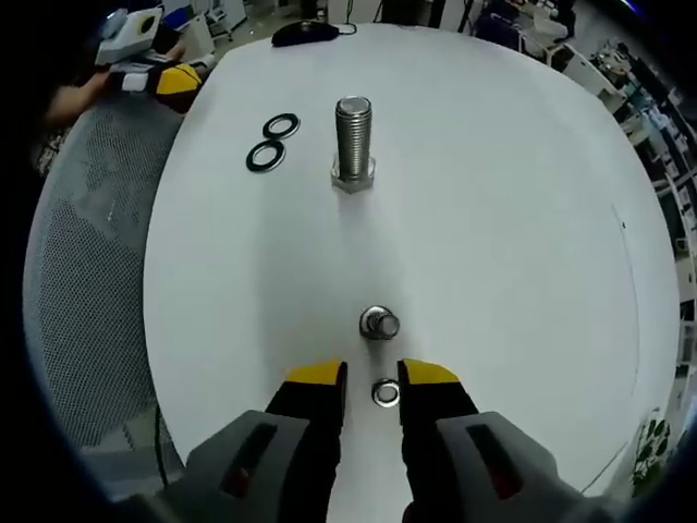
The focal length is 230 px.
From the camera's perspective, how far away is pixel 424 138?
0.174 m

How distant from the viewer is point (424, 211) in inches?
6.12

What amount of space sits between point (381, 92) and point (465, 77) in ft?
0.462

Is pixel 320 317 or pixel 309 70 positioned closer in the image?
pixel 320 317

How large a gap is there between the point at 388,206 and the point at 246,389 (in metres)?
0.160

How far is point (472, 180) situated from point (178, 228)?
253 mm

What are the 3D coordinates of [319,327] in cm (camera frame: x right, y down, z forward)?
(-2.6, 4.1, 13.5)

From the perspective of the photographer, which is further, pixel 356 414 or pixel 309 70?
pixel 309 70

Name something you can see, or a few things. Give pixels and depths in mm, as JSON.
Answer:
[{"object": "stud", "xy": [352, 142], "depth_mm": 116}, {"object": "nut", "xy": [375, 393], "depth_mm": 124}, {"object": "table", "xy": [523, 218], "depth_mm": 158}]

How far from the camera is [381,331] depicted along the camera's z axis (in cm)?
13.1

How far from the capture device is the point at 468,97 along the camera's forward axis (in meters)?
0.198

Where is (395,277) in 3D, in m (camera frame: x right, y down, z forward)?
(0.021, 0.011, 0.143)

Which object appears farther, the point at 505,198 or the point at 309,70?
the point at 309,70

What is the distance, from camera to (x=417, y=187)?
0.160 meters

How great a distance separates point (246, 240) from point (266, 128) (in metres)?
0.113

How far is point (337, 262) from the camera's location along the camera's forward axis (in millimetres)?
145

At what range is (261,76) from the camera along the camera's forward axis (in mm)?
208

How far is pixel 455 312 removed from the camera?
138 mm
